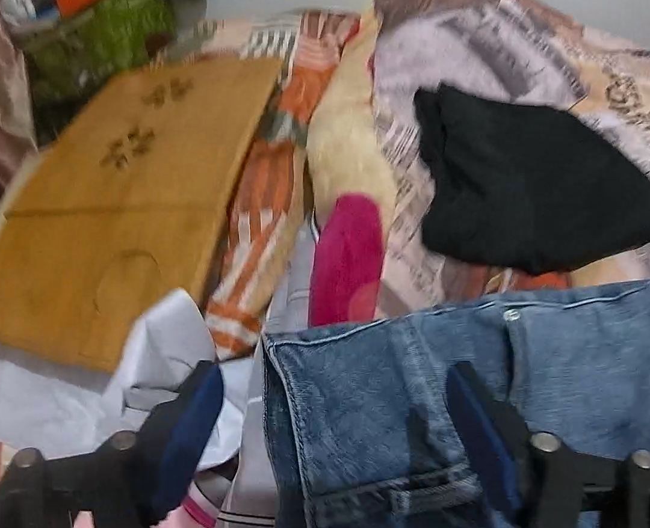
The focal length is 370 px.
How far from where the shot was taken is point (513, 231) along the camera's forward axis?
0.823 ft

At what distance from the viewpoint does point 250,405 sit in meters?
0.23

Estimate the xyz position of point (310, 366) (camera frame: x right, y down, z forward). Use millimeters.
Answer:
(-6, 44, 156)

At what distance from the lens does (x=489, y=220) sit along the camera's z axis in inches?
9.90

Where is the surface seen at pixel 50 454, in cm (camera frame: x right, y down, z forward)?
(-28.8, 19.5, 26.6)

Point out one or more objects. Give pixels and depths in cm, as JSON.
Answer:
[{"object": "light-blue stonewashed denim pants", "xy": [603, 396], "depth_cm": 15.3}]

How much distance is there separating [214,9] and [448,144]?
134.4 centimetres

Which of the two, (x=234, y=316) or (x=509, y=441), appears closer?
(x=509, y=441)

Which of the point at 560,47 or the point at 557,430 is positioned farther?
the point at 560,47

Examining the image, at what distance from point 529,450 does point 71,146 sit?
1.890 ft

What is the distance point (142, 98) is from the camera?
18.52 inches

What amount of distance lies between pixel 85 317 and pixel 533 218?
38.0 centimetres

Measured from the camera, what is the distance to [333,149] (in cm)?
31.7

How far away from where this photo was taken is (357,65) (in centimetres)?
47.2

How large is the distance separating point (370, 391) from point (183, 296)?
16.0cm

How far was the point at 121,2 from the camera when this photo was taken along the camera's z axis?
81.7 cm

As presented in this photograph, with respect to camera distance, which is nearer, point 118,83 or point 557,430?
point 557,430

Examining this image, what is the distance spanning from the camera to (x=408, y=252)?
23.1 centimetres
